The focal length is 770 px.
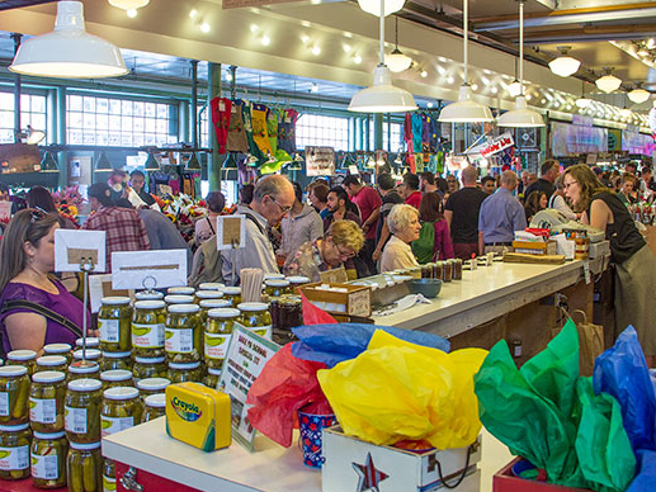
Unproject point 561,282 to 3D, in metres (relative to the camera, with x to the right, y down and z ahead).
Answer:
(1.72, 0.27, 5.72)

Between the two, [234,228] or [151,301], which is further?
[234,228]

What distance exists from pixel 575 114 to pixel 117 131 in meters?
11.6

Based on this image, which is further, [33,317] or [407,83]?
[407,83]

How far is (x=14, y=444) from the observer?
2.26 metres

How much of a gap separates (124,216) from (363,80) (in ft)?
16.8

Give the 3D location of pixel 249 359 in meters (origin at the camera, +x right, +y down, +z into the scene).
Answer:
(-0.20, 0.28, 1.92)

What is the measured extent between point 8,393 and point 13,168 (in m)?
7.30

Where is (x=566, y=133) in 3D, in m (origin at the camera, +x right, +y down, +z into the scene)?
(5.35, -2.52, 17.32)

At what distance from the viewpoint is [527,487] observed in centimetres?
131

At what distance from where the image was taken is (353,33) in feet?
28.2

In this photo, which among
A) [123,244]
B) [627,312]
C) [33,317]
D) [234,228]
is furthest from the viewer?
[627,312]

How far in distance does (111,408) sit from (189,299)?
0.44 meters

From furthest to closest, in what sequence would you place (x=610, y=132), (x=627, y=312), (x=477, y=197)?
1. (x=610, y=132)
2. (x=477, y=197)
3. (x=627, y=312)

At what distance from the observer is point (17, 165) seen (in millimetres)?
8984

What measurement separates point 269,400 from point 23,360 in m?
1.09

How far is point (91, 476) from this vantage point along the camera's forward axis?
213 centimetres

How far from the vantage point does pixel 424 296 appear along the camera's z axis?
400cm

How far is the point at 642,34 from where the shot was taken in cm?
835

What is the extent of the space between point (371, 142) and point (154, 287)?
26.1 meters

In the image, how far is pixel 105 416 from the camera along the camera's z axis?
83.1 inches

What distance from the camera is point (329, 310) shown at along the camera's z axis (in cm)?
302

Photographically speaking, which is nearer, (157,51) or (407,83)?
(157,51)
